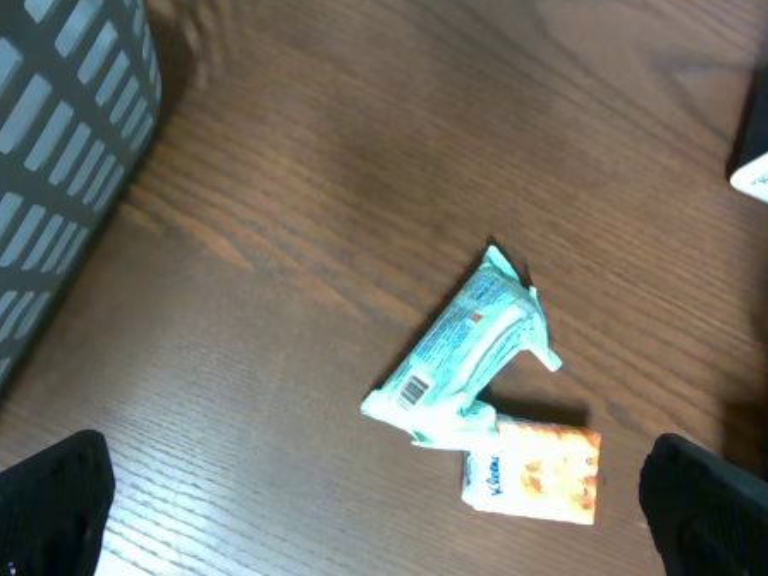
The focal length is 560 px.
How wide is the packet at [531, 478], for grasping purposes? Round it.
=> 8 cm
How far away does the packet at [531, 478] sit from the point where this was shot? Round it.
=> 32 cm
